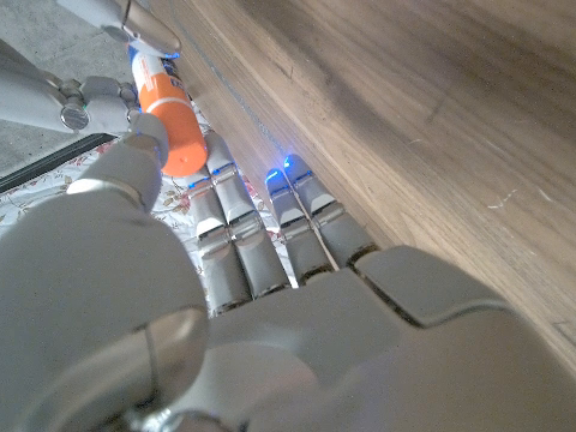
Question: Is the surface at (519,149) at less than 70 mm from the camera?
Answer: nope

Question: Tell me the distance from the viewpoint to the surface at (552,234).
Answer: around 14.7 cm

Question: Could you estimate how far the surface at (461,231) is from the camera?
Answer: around 19.4 cm

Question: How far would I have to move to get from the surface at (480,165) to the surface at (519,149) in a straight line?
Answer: around 2.0 cm

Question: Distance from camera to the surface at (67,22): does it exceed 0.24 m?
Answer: yep

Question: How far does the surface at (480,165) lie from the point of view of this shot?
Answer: around 16.0 cm

